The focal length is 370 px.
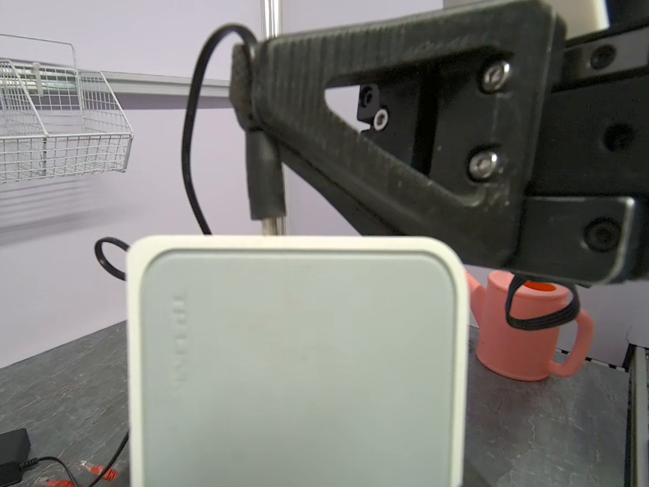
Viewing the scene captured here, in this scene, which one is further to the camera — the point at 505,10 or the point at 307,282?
the point at 505,10

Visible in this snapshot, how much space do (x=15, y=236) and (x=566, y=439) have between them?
0.781 meters

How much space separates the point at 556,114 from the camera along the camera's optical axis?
0.111 meters

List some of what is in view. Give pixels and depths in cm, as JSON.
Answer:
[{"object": "black barrel plug", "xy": [264, 180], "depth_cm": 8.3}, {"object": "white switch", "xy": [297, 398], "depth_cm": 7.1}]

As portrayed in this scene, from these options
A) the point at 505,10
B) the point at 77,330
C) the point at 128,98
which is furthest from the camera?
the point at 128,98

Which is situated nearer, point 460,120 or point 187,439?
point 187,439

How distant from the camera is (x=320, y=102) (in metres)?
0.083

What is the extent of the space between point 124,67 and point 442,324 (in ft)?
2.352

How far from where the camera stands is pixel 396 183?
0.310 feet

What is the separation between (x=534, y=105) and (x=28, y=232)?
26.96 inches

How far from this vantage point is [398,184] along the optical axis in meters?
0.095

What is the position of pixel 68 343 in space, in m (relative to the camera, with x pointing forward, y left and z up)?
(0.569, 0.431, -0.156)

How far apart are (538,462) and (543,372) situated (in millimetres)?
151

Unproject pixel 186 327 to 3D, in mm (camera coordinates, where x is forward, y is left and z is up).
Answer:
(68, 27, -15)

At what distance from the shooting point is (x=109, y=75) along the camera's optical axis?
58.1 centimetres

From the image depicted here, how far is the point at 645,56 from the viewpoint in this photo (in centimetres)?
10.3

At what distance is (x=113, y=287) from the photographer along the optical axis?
0.650 meters

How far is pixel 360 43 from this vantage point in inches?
3.41
